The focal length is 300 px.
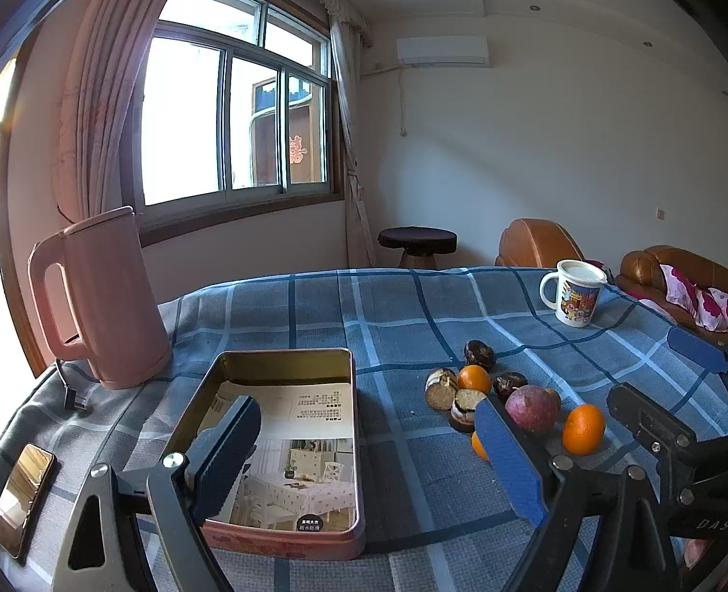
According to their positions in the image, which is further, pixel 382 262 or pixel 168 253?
pixel 382 262

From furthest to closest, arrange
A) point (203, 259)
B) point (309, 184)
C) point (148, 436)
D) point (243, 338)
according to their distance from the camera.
point (309, 184) → point (203, 259) → point (243, 338) → point (148, 436)

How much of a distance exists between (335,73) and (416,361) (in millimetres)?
2488

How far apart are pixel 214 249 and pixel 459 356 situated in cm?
127.5

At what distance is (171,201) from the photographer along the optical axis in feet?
3.463

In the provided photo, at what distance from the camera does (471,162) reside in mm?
2245

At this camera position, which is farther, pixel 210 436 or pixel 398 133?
pixel 398 133

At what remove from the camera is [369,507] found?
17.4 centimetres

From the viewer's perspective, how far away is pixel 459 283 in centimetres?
49.8

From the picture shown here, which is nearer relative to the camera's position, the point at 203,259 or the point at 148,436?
the point at 148,436

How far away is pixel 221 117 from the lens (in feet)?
3.964

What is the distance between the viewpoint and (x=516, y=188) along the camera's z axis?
2.166 metres

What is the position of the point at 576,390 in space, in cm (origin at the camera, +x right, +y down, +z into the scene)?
(25.1, 10.6, 26.8)

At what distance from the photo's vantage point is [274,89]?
1.564 meters

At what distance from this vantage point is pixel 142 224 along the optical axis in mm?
923

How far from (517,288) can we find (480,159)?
218.0cm

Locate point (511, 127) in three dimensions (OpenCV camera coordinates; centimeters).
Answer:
(123.2, -145.9, 198.1)

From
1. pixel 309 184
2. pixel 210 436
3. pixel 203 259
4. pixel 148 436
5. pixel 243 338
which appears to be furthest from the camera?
pixel 309 184

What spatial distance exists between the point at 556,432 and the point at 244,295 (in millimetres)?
467

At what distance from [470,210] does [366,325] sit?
2.327 metres

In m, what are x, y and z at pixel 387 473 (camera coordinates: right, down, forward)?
(0.019, 0.140, 0.204)

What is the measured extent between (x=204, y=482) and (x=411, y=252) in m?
2.206

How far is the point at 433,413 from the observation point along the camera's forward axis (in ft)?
0.885
